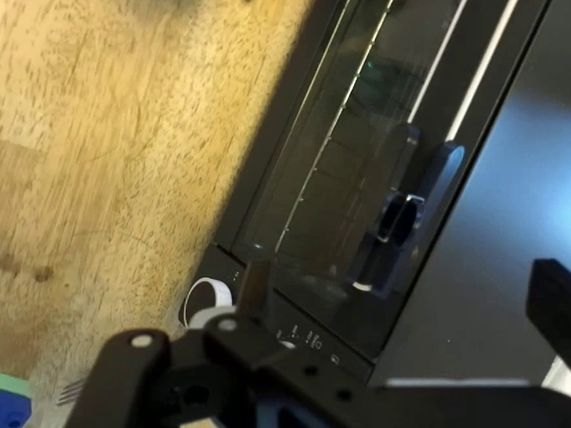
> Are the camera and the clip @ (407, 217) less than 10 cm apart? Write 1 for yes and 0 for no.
0
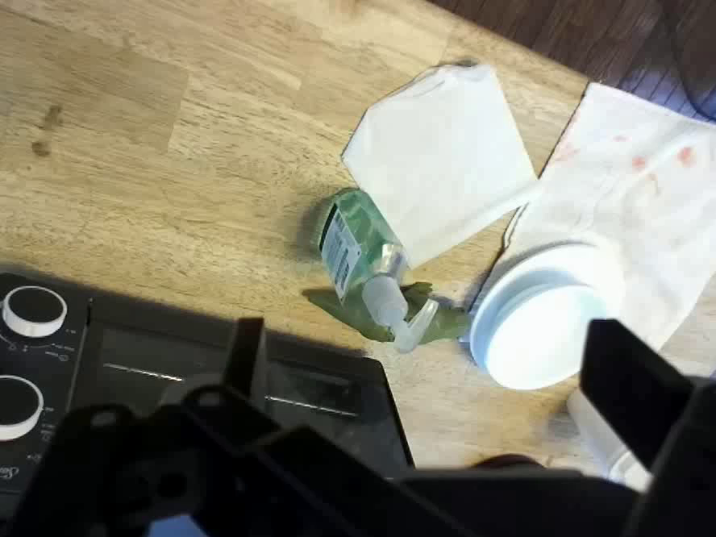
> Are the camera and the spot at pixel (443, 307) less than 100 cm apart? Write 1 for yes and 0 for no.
1
